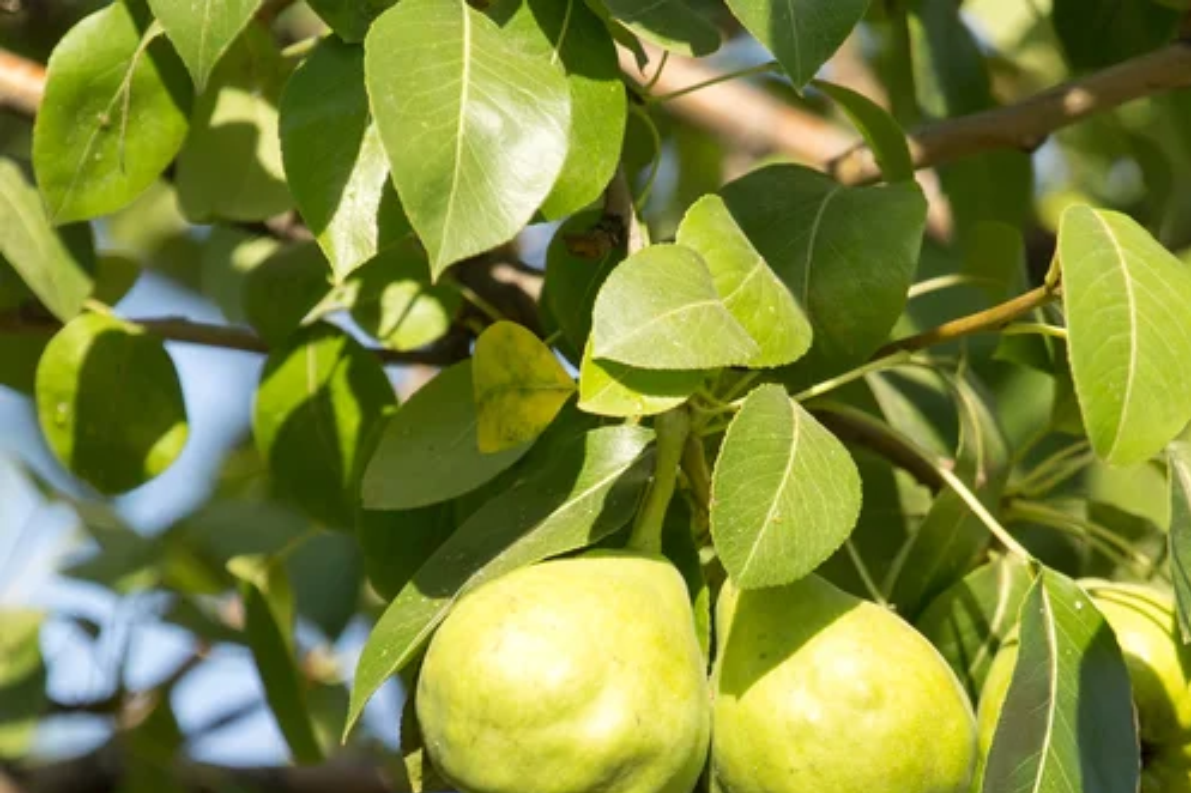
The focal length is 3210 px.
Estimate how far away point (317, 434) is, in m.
0.886
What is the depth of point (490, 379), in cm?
74.7
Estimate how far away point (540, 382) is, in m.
0.747
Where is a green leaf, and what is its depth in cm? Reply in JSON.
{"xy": [1053, 782], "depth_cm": 70.8}
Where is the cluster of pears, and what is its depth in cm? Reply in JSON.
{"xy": [653, 719], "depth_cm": 69.6}
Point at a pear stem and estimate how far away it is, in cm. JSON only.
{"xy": [660, 482], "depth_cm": 74.1}
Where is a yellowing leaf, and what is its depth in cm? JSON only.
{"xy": [516, 386], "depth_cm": 74.8}
